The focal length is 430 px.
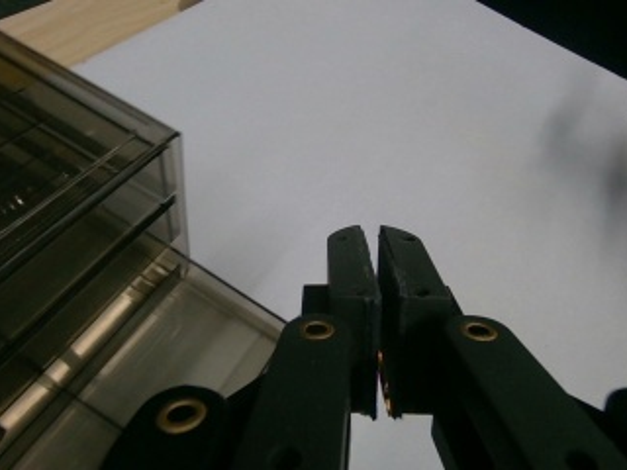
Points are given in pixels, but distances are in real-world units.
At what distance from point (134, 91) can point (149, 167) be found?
0.627ft

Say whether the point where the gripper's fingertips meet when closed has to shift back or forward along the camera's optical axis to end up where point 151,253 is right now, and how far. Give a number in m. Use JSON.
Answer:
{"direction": "forward", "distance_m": 0.081}

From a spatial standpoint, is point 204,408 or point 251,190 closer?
point 204,408

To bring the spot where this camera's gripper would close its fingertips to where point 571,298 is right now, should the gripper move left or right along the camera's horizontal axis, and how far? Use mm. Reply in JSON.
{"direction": "right", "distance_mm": 163}

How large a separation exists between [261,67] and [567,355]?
30.9cm

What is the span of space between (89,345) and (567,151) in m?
0.396

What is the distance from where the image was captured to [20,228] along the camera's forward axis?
0.122 meters

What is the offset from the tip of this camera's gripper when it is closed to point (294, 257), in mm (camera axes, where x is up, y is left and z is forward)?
(-6, 26, 149)

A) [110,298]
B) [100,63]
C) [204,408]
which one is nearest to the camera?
[204,408]

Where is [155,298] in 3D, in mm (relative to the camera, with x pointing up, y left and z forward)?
(-34, 83, 227)

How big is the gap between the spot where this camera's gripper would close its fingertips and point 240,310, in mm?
131

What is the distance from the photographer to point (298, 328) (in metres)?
0.073

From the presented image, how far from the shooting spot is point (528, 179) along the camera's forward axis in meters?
0.342

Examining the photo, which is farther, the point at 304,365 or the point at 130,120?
the point at 130,120

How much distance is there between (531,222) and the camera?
1.038ft

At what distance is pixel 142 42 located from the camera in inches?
13.42

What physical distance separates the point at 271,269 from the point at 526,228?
19.5 centimetres

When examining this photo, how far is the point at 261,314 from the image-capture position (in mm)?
216

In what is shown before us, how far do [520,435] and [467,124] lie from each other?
35.5cm

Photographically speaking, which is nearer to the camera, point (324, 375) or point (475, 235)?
point (324, 375)

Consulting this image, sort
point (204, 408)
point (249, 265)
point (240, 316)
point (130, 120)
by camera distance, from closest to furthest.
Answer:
point (204, 408) → point (130, 120) → point (240, 316) → point (249, 265)

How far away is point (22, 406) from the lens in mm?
184

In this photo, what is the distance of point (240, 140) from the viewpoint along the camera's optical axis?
30.5cm

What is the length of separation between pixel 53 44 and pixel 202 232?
0.708 feet

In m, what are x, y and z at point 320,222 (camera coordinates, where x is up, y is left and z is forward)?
(0.008, -0.005, 0.279)

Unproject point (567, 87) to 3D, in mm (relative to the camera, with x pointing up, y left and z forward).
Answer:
(155, -265, 430)

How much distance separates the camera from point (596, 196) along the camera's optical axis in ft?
1.141
